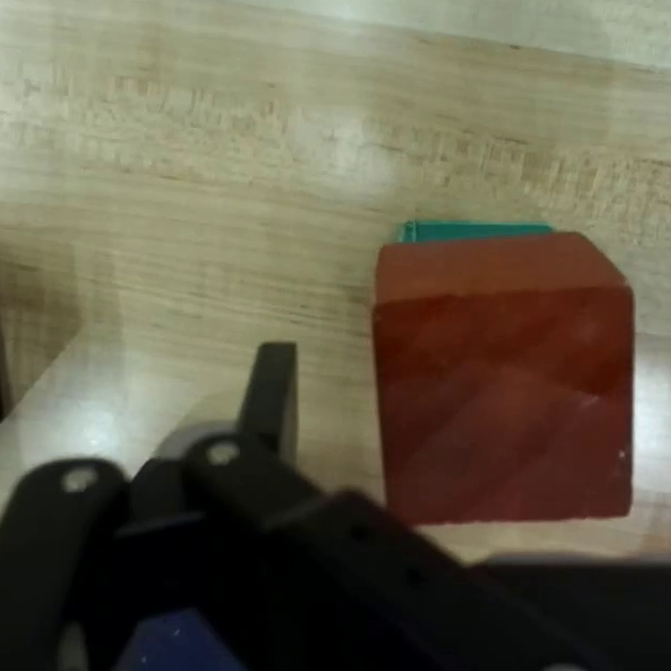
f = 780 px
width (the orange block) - 1.8 in
